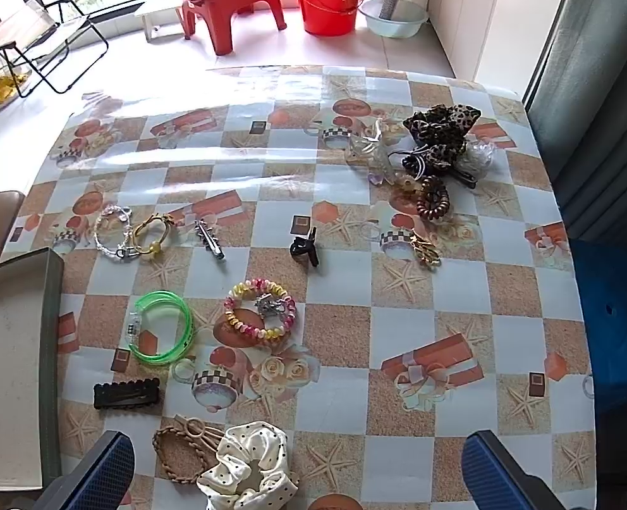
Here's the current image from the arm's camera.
Tell me how far into the scene the white scrunchie @ (248, 476) sits, measured from the camera. [inches] Just the number.
11.5
As seen in the photo, which lies farther from the camera: pixel (172, 396) or pixel (331, 145)?
pixel (331, 145)
Please tell me the depth of the tabletop @ (433, 336) as seen from the camera. [inches] Just the number.
14.8
which one is more distant pixel (39, 42) or pixel (430, 217)
pixel (39, 42)
Estimate the distance from the camera to pixel (187, 65). [inches] Just the number.
64.1
Find which of pixel (624, 357) and pixel (145, 276) lies farther from the camera.
pixel (624, 357)
how far apart the white scrunchie @ (248, 476) and the tabletop @ (433, 336)
[inches] Just the number.
8.9
